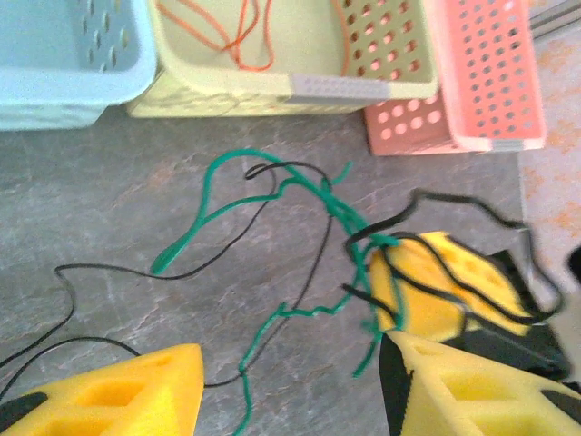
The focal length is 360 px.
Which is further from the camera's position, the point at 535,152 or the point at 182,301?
the point at 535,152

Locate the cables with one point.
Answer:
(337, 203)

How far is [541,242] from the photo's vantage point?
0.618 m

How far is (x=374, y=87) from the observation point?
0.691 ft

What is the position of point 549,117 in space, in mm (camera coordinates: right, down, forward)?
(458, -176, 615)

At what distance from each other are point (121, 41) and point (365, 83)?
0.129m

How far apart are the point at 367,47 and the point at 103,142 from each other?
217 mm

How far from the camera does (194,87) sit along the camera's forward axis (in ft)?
0.466

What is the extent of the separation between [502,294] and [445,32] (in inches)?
15.97

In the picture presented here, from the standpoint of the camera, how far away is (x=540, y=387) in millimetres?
63

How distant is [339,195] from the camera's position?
0.302 metres

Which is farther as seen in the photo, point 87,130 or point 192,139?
point 192,139

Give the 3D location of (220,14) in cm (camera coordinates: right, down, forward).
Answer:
(-4.5, -14.1, 24.4)

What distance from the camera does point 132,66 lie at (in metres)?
0.126

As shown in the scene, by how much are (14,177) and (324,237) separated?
0.203 m

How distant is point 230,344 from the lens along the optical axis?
23.0 centimetres

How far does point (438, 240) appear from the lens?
152 millimetres

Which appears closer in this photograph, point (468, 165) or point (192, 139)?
point (192, 139)
